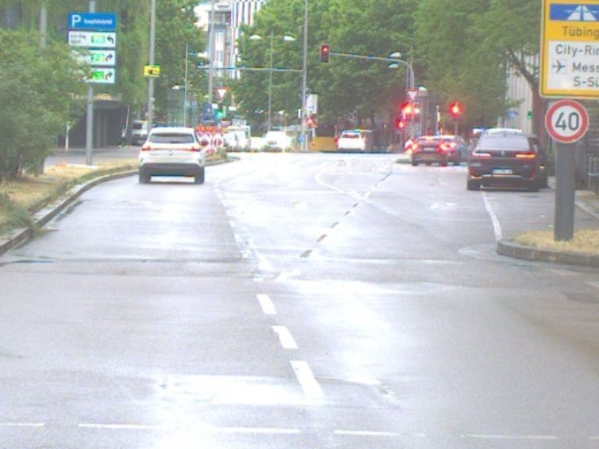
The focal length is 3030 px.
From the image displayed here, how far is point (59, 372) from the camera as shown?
20.4m

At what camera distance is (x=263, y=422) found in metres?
17.3

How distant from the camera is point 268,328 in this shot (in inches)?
1023

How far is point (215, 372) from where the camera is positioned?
20.8 metres

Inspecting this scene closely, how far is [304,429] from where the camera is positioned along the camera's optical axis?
16742 millimetres

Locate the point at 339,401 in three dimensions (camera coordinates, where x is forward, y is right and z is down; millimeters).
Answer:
(18591, 242, 1080)

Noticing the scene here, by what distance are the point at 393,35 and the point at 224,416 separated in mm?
24889

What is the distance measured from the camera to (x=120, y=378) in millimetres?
20419

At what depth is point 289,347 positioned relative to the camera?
23.6 m

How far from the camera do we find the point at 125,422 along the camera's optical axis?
17.0 meters

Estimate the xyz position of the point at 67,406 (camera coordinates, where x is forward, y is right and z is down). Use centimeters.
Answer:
(1792, -137, 107)

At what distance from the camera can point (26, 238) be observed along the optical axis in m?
41.6

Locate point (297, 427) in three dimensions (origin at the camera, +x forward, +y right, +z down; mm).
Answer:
(17010, -8, 1130)
